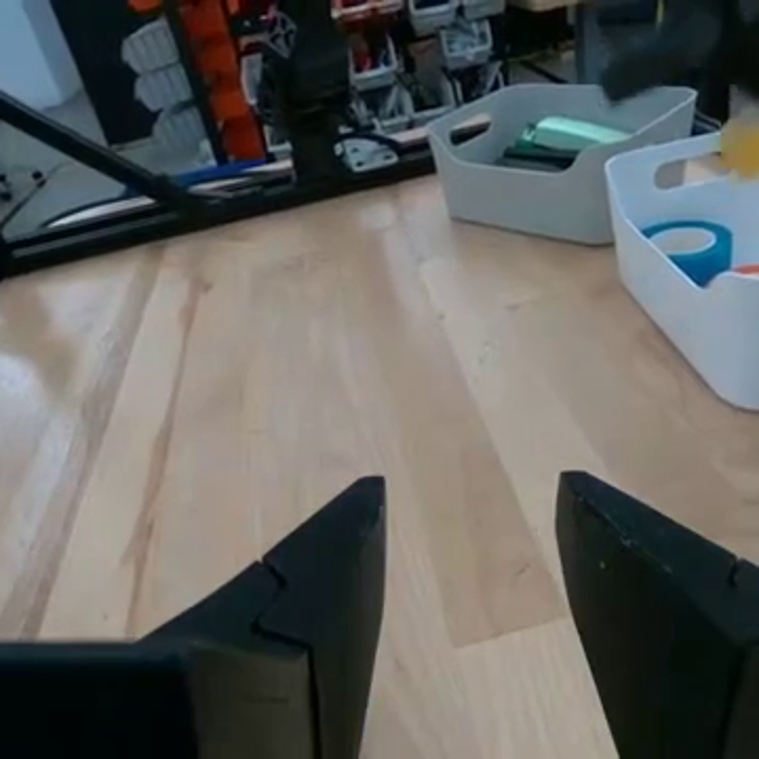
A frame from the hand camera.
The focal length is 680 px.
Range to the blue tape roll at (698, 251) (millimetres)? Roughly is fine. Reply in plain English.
About 428 millimetres from the camera.
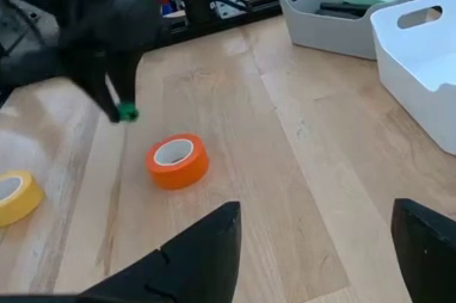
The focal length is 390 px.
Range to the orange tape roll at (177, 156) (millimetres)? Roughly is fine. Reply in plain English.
About 408 millimetres from the camera.
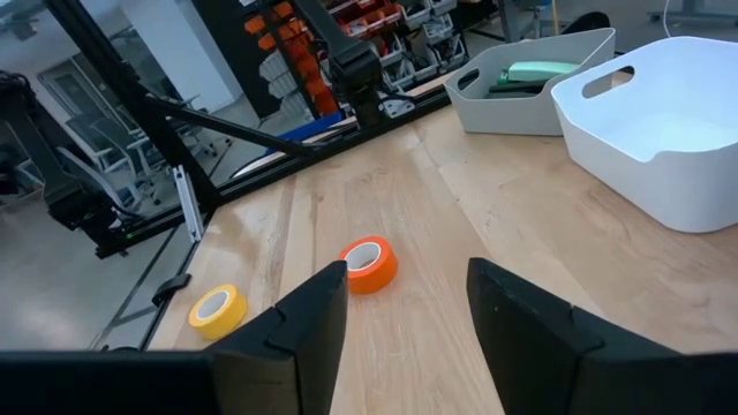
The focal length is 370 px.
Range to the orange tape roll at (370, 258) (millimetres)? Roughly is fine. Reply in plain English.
About 403 millimetres from the camera.
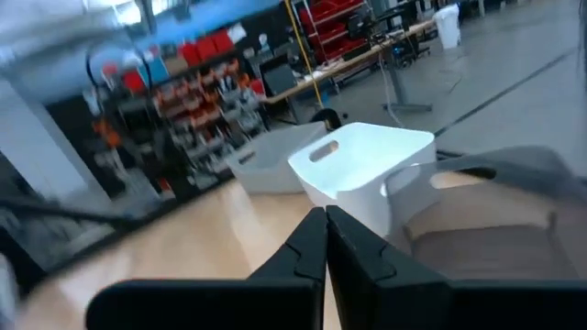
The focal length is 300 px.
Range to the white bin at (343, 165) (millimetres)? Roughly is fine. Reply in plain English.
About 514 millimetres from the camera.
